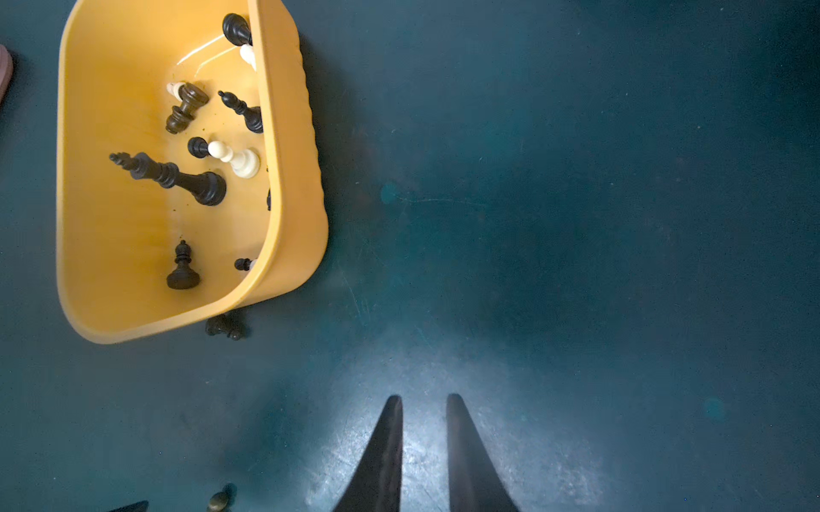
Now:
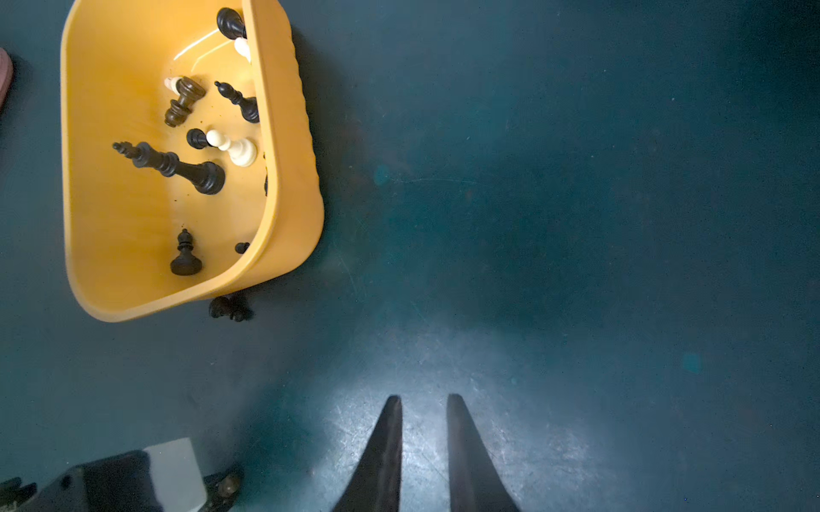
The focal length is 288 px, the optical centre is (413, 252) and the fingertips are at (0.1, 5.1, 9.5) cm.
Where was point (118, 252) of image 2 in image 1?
[112, 266]
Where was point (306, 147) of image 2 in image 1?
[311, 161]
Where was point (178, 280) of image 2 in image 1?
[175, 295]
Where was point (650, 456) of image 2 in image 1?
[668, 506]
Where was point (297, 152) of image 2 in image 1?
[302, 165]
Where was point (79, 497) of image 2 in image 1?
out of view
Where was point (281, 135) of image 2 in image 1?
[285, 147]
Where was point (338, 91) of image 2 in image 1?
[347, 103]
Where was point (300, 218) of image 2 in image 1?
[304, 235]
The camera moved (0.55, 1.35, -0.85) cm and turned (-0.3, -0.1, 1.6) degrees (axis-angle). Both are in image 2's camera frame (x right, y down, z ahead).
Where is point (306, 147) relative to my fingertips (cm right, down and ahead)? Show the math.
In image 1: (311, 161)
Lens distortion: small
Corrected for the turn = (311, 161) rotated by (0.3, 0.1, -1.6) degrees = (309, 162)
Shift in y = 162 - 147 = 15 px
Pixels from centre = 162 - 252 = -90 px
Depth = (focal length · move down - pixels from centre · move ahead) / shift = (288 · 1.35 - (-90) · (-0.85)) / 15 = (388.8 - 76.5) / 15 = 312.3 / 15 = 20.8 cm
Right of the camera ≈ -7.8 cm
Down from the camera ≈ -7.1 cm
From the fingertips = (right, down, depth) - fingertips = (-7.8, -7.1, 20.8) - (0.1, 5.1, 9.5) = (-7.9, -12.2, 11.3) cm
Between the fingers? no
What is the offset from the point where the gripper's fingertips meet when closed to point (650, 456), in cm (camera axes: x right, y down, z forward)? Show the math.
In image 1: (668, 506)
Lens distortion: small, but non-square pixels can throw off triangulation
Estimated depth ≈ 15.5 cm
Right of the camera ≈ 12.8 cm
Down from the camera ≈ 10.3 cm
From the fingertips = (right, down, depth) - fingertips = (12.8, 10.3, 15.5) - (0.1, 5.1, 9.5) = (12.7, 5.2, 6.0) cm
Between the fingers? no
